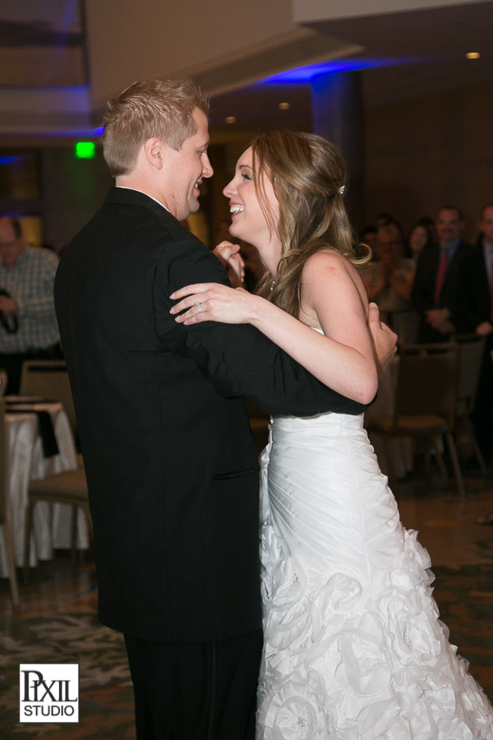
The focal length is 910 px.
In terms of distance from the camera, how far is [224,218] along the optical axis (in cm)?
1456

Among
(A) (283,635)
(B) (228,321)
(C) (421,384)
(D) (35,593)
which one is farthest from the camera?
(C) (421,384)

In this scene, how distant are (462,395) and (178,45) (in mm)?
4513

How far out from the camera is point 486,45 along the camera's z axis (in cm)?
770

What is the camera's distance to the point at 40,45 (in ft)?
34.9

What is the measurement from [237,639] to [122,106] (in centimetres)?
106

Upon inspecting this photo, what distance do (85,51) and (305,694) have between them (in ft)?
32.6

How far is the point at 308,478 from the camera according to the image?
2066 mm

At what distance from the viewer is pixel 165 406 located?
1.67m

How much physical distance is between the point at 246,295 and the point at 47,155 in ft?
41.5

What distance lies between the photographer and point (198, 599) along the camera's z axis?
1.72 metres

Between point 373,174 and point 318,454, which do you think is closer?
point 318,454

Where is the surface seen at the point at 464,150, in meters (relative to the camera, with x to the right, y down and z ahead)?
(2.60, -2.61, 10.80)

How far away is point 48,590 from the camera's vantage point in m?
4.54

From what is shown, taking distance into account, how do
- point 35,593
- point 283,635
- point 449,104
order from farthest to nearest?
1. point 449,104
2. point 35,593
3. point 283,635

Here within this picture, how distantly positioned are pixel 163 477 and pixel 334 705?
0.66m

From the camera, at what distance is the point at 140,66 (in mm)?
9242

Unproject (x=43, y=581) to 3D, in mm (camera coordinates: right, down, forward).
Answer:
(-1051, 1098, 4703)

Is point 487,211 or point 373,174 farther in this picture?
point 373,174

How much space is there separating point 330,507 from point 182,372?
56cm

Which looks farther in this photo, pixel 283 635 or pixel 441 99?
pixel 441 99

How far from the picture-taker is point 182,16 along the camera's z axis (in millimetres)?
8523

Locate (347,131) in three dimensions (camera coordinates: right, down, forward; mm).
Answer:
(954, -2262, 8586)
